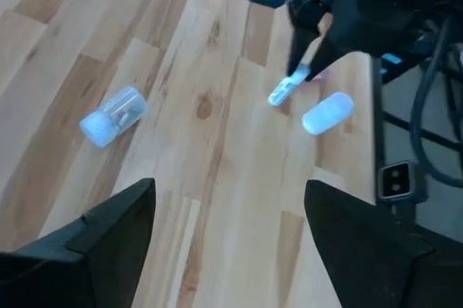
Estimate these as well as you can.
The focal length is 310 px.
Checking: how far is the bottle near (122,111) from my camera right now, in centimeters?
30.0

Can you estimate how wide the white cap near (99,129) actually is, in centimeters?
3.1

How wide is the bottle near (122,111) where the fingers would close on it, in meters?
0.032

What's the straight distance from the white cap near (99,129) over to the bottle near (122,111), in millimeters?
29

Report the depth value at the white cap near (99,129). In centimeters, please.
28.6

